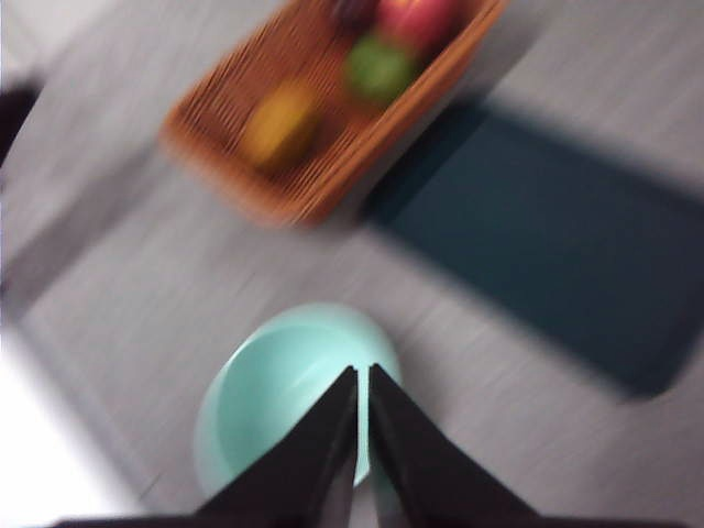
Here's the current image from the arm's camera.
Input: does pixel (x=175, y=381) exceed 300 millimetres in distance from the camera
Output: Yes.
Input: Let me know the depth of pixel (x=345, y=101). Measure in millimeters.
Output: 498 millimetres.
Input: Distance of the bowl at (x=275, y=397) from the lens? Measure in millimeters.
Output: 361 millimetres.
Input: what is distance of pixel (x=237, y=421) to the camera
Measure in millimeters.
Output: 338 millimetres.
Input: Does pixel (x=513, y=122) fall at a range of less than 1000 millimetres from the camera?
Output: Yes.
